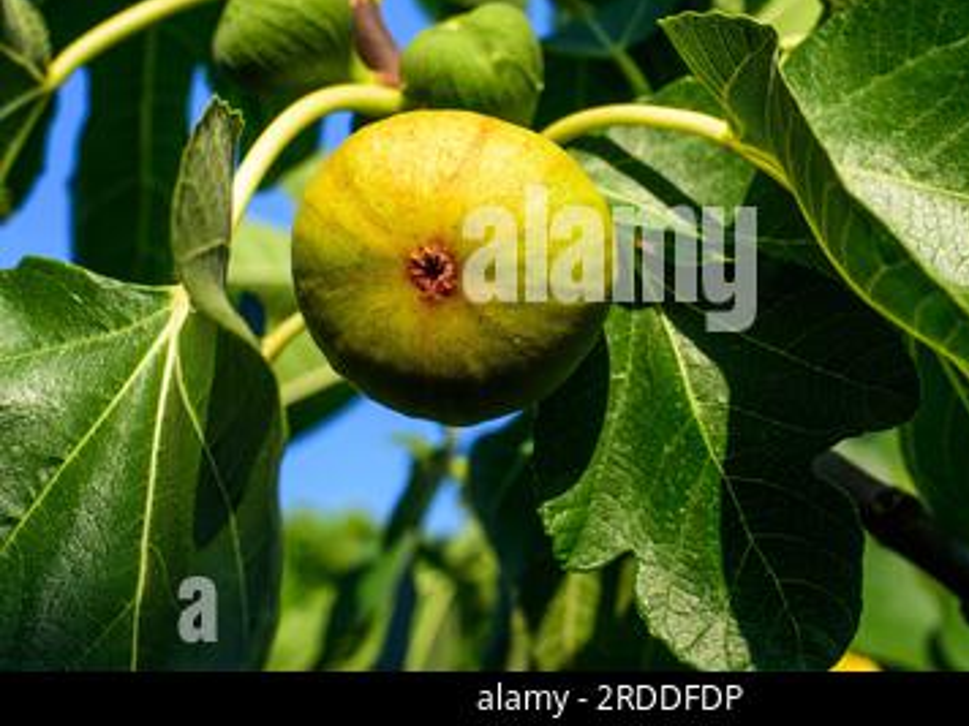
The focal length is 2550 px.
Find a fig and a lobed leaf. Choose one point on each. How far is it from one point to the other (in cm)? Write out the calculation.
Fig: at (453, 265), depth ~ 40.9 cm
Lobed leaf: at (725, 471), depth ~ 45.4 cm
Difference in the image plane ~ 5.8 cm
Depth difference = 45.4 - 40.9 = 4.5 cm
Total distance = sqrt(difference in the image plane**2 + depth difference**2) = sqrt(5.8**2 + 4.5**2) = 7.3 cm
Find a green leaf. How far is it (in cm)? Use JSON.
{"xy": [850, 221], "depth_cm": 40.2}
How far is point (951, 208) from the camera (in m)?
0.44
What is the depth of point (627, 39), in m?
0.59
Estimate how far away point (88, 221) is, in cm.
68.4
